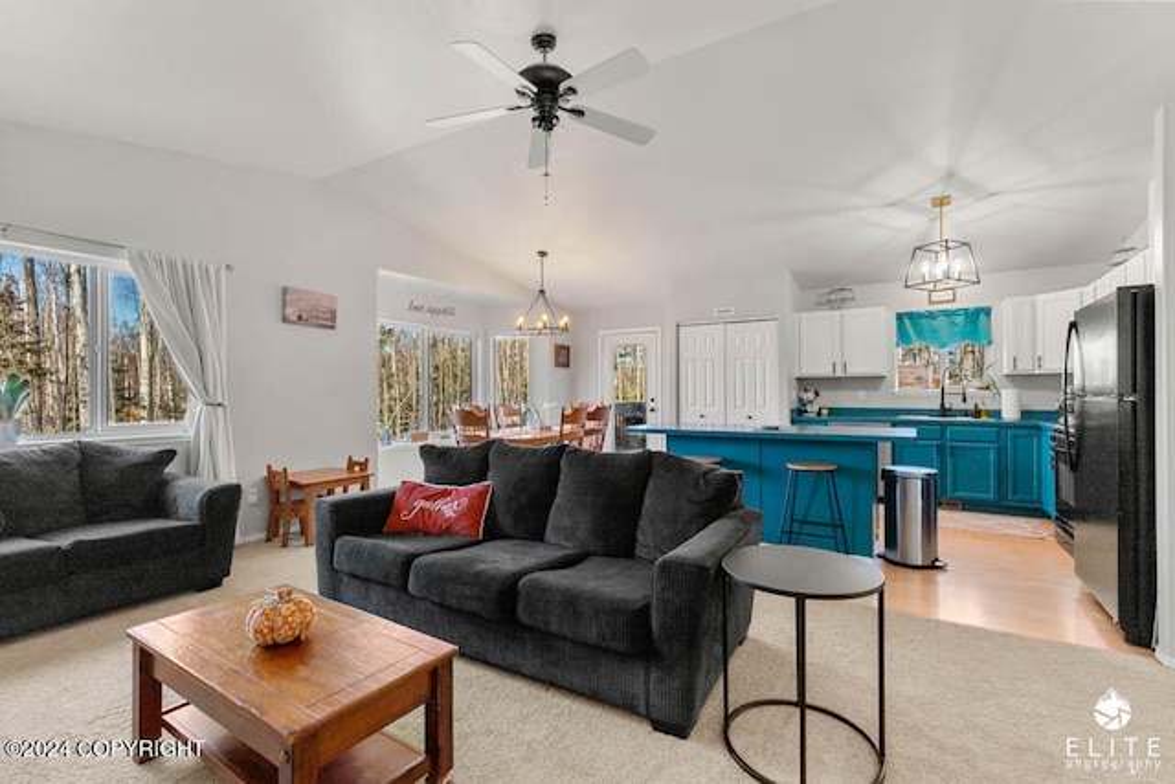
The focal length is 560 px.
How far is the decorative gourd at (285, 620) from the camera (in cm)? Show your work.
Endpoints: (247, 617), (316, 617)
Real size: about 21.1 cm
Apparent size = 316 - 247 = 69 px
Distance = focal length * real size / apparent size = 560 * 21.1 / 69 = 171.2 cm
